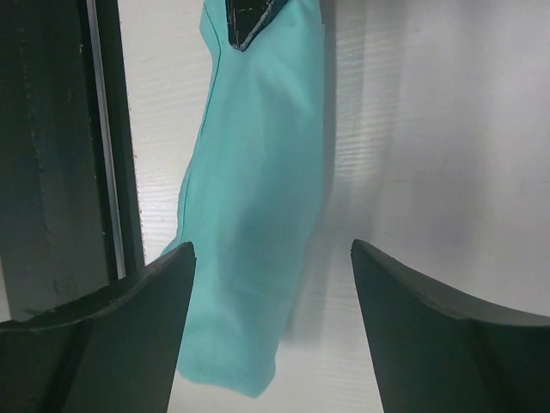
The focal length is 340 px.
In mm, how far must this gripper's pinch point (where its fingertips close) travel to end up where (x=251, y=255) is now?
30

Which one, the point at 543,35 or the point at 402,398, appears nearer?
the point at 402,398

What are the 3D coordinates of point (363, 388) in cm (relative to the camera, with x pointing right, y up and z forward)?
(6.4, -12.9, 23.7)

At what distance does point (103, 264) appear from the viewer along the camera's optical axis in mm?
291

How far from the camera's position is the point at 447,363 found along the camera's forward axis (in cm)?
6.8

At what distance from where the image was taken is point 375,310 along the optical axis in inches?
4.66

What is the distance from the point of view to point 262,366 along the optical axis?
0.179m

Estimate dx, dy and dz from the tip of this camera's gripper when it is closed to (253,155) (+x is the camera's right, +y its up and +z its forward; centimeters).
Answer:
(-1.0, 4.6, 2.2)

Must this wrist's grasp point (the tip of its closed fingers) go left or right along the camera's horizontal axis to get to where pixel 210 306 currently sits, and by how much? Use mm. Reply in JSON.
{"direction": "left", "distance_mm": 33}

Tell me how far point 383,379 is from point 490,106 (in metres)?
0.168

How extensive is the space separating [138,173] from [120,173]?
0.019 metres

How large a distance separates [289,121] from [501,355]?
139 mm

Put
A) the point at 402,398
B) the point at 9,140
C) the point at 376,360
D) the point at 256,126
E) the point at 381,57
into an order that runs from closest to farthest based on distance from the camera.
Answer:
the point at 402,398
the point at 376,360
the point at 256,126
the point at 381,57
the point at 9,140

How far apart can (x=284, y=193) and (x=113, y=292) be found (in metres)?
0.104

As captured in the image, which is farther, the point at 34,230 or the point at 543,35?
the point at 34,230

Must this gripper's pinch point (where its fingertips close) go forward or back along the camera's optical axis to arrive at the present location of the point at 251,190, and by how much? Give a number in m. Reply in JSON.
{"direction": "forward", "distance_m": 0.023}

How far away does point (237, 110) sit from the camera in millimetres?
177

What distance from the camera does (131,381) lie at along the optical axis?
3.31 inches

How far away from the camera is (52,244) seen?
0.302 m

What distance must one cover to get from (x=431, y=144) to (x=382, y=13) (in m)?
0.086

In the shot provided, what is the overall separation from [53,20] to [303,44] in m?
0.232

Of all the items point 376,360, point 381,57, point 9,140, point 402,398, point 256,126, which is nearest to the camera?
point 402,398

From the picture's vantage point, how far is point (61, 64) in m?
0.270

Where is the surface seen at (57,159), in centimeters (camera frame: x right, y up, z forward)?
(-19.1, 4.4, 28.6)

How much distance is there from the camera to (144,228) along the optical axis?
27.5cm

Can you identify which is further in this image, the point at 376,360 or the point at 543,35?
the point at 543,35

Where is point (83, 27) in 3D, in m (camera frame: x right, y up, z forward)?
(-0.154, 0.147, 0.262)
